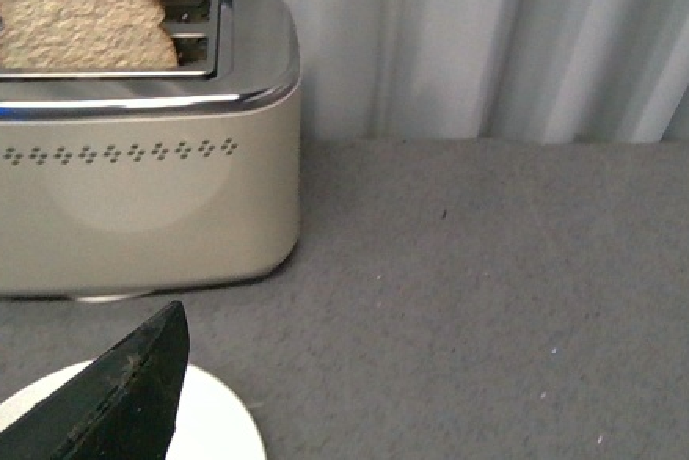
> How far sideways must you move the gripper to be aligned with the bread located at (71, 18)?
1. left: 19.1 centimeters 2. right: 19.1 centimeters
1
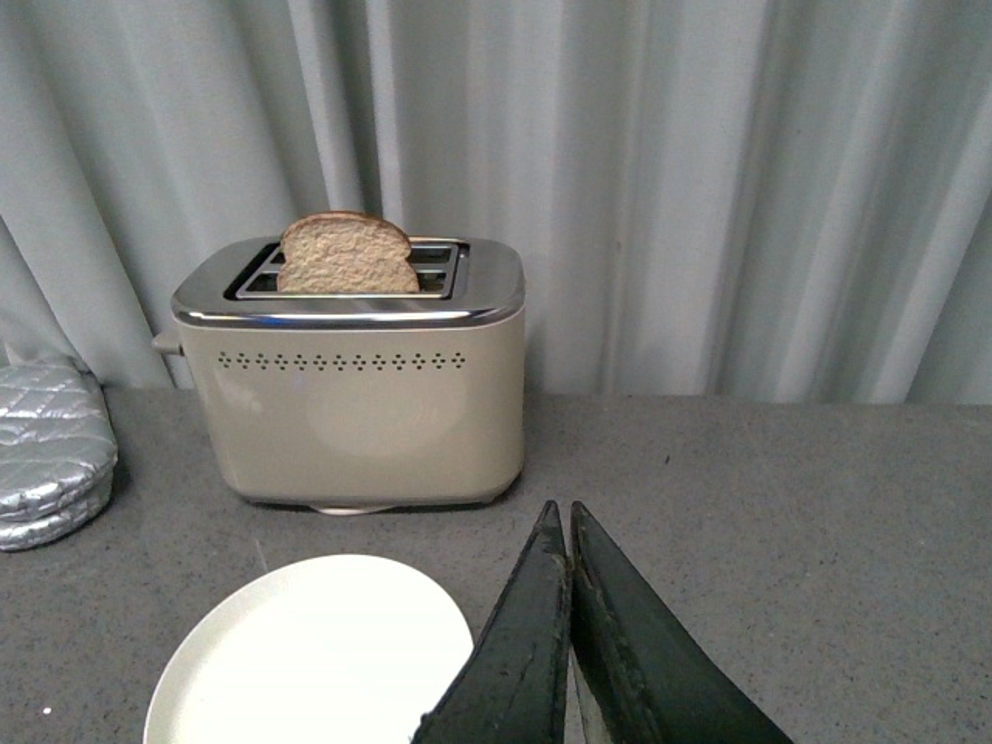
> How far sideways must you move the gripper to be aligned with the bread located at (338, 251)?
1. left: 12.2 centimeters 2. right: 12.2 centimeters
1
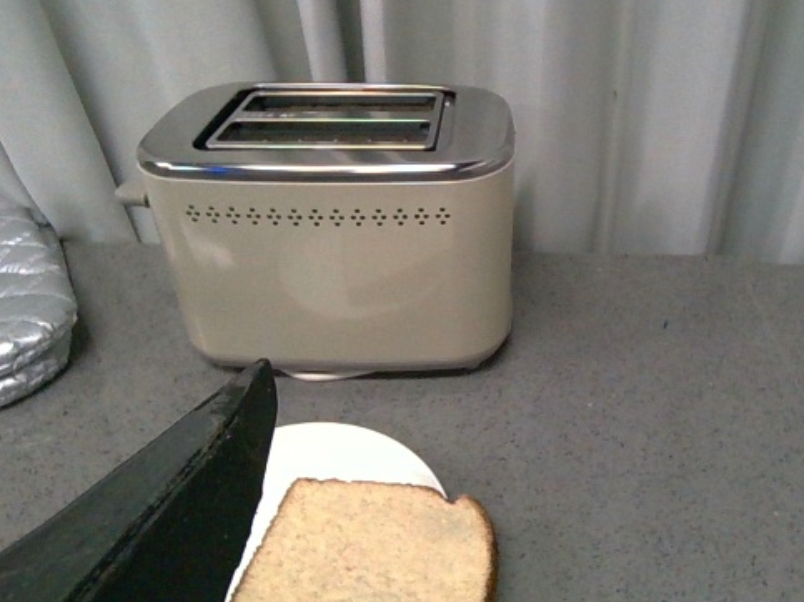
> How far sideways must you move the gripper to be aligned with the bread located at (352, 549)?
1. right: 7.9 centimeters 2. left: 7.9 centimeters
2
